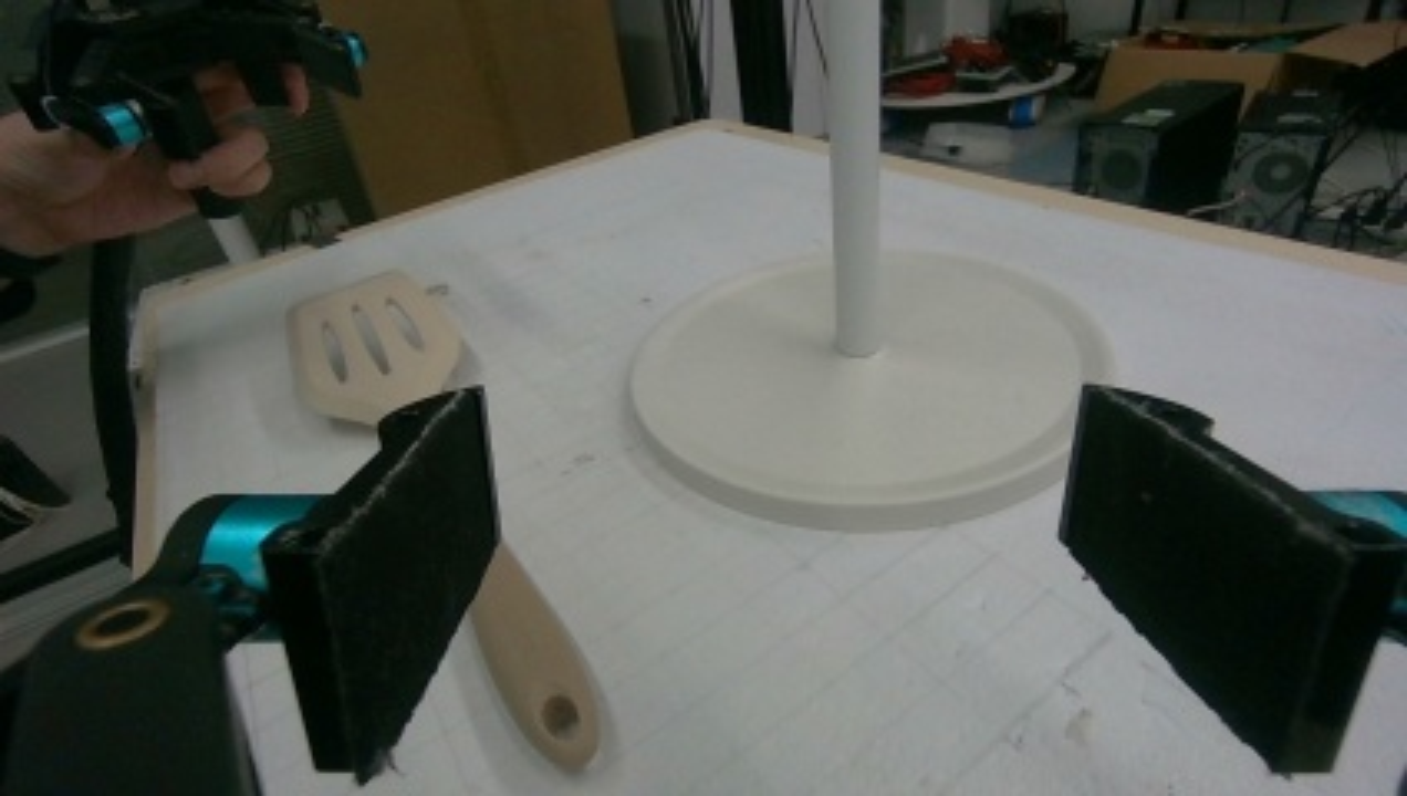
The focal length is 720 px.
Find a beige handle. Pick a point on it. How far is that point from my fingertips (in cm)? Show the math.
Where the fingertips would meet: pixel (759, 439), depth ≈ 11.2 cm
Beige handle: pixel (535, 661), depth ≈ 20.3 cm
Forward = object depth - fingertip depth = 20.3 - 11.2 = 9.1 cm
Right of the fingertips ≈ -5.6 cm
Down from the fingertips ≈ 6.8 cm
Distance = sqrt(forward^2 + right^2 + down^2) = sqrt(9.1^2 + (-5.6)^2 + 6.8^2) = 12.7 cm
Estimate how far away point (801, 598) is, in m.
0.227
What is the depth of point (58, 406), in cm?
187.6
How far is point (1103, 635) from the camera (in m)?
0.202
